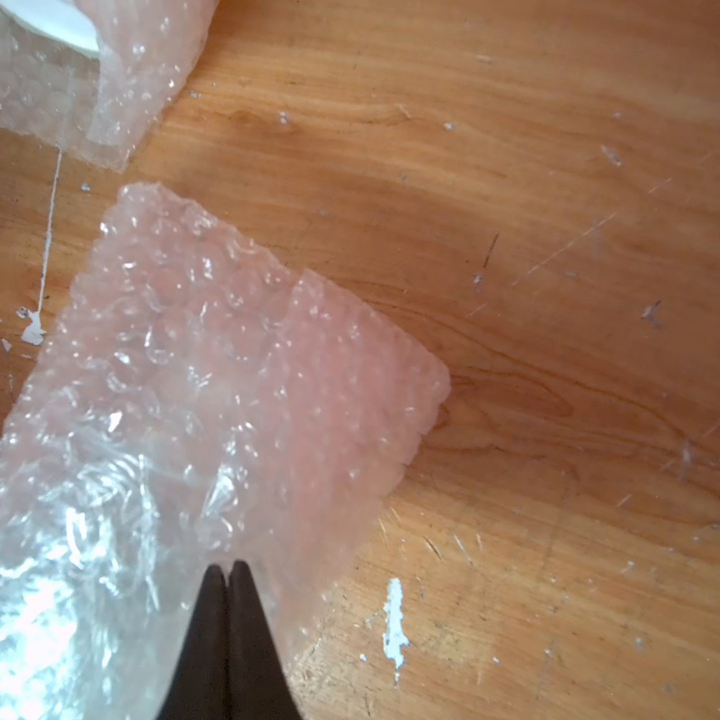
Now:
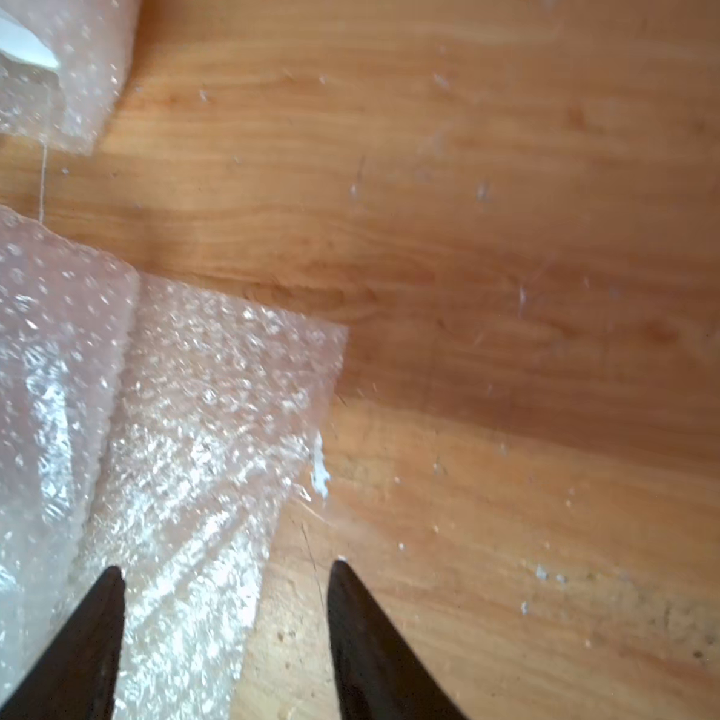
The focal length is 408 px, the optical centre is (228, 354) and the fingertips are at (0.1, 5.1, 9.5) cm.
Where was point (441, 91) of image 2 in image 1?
[609, 169]
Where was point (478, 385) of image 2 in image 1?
[614, 558]
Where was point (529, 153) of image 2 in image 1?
[718, 272]
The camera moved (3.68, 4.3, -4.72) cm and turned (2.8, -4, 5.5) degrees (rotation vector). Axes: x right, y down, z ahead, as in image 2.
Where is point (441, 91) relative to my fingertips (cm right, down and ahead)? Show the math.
Same point in image 1: (609, 169)
Lens distortion: small
With the camera's turn undone = (609, 169) rotated by (-2.8, 4, -5.5) degrees = (636, 142)
Disparity in x = 636 - 441 = 195 px
Pixels from centre = 636 - 228 = 408 px
Depth = (focal length × move right - pixels from centre × move ahead) / disparity = (408 × 3.68 - 408 × (-4.72)) / 195 = (1501.44 - (-1925.76)) / 195 = 3427.2 / 195 = 17.6 cm
Right of the camera ≈ 9.2 cm
Down from the camera ≈ -10.6 cm
Offset = (right, down, depth) - fingertips = (9.2, -10.6, 17.6) - (0.1, 5.1, 9.5) = (9.1, -15.7, 8.1) cm
Between the fingers? no
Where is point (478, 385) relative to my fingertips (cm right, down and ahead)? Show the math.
Same point in image 1: (614, 558)
Lens distortion: small
With the camera's turn undone = (614, 558) rotated by (-2.8, 4, -5.5) degrees = (704, 557)
Disparity in x = 704 - 478 = 226 px
Pixels from centre = 704 - 228 = 476 px
Depth = (focal length × move right - pixels from centre × move ahead) / disparity = (408 × 3.68 - 476 × (-4.72)) / 226 = (1501.44 - (-2246.72)) / 226 = 3748.16 / 226 = 16.6 cm
Right of the camera = (x - centre x) × depth / focal length = (478 - 228) × 16.6 / 408 = 10.2 cm
Down from the camera = (y - centre y) × depth / focal length = (385 - 354) × 16.6 / 408 = 1.3 cm
Offset = (right, down, depth) - fingertips = (10.2, 1.3, 16.6) - (0.1, 5.1, 9.5) = (10.1, -3.8, 7.1) cm
Between the fingers? no
